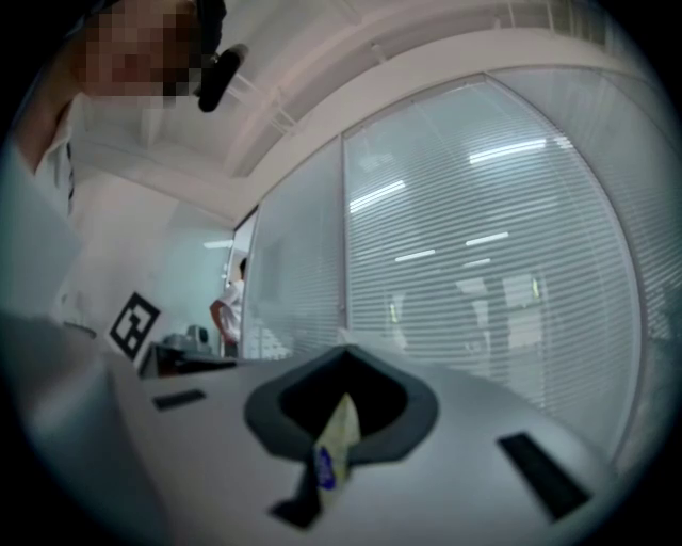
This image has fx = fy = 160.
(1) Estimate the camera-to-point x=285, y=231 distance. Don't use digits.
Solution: One hundred seven centimetres
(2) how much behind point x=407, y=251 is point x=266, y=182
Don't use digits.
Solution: One hundred six centimetres
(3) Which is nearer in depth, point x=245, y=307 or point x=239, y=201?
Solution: Point x=245, y=307
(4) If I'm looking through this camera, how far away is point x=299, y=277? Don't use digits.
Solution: Eighty-six centimetres
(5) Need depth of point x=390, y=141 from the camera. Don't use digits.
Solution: Seventy centimetres
